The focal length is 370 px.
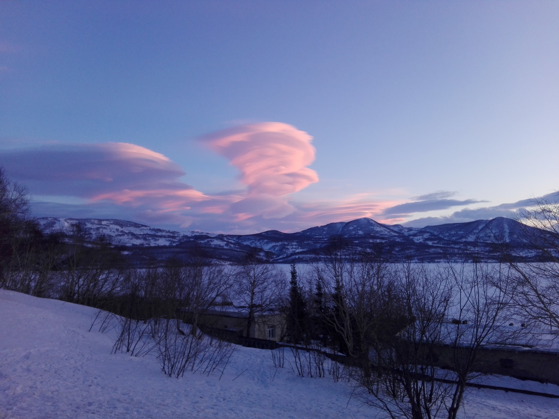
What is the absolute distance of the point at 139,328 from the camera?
18391 millimetres

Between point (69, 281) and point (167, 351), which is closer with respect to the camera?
point (167, 351)

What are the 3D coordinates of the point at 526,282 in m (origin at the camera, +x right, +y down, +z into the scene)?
(11.38, 3.39, 17.00)

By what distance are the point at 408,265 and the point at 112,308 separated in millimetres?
28947

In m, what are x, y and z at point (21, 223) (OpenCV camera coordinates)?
(-21.05, 1.13, 30.16)

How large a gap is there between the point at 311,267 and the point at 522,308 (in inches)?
665

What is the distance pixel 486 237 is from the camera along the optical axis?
1612cm

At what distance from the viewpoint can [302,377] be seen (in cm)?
1925

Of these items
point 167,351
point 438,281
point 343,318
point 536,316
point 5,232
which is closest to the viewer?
point 438,281

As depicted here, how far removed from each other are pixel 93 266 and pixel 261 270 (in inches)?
708

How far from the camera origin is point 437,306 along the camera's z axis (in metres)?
9.86

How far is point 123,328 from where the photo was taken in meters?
15.0

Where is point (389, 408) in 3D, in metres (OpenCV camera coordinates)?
(4.26, 7.69, 14.27)

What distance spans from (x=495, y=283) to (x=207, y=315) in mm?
24038

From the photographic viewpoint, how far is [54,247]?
1503 inches

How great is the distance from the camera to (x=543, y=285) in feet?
61.0

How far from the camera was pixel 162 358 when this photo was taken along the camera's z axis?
1532 centimetres

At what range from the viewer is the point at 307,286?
32.3 meters

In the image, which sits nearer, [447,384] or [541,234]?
[447,384]

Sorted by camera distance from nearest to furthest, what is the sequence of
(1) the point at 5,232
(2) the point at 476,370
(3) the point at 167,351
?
1. (2) the point at 476,370
2. (3) the point at 167,351
3. (1) the point at 5,232

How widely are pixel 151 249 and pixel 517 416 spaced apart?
213 feet

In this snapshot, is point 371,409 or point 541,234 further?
point 541,234

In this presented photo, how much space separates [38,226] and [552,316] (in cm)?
4620
